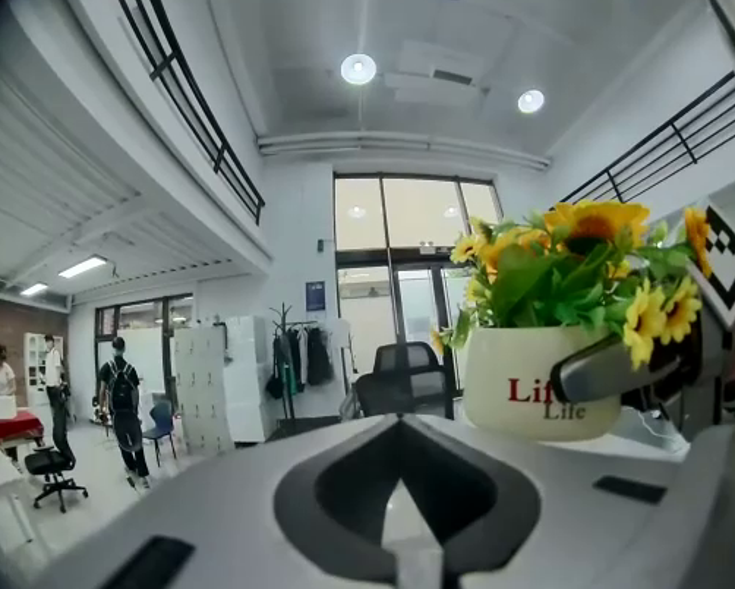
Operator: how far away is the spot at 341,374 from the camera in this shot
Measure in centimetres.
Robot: It's roughly 298.4cm from the lens.
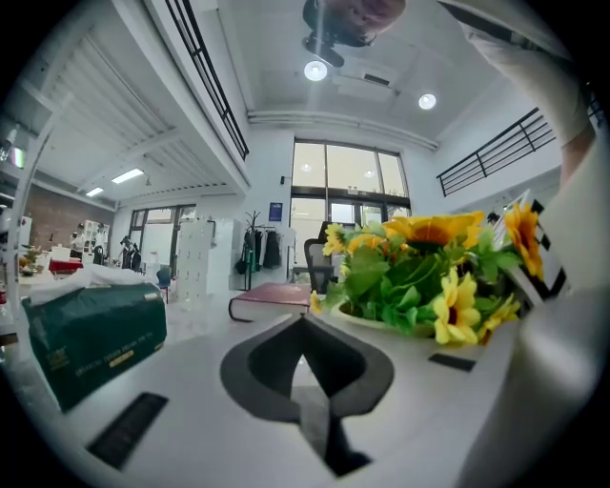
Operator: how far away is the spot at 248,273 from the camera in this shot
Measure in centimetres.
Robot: It's roughly 264.8cm from the lens.
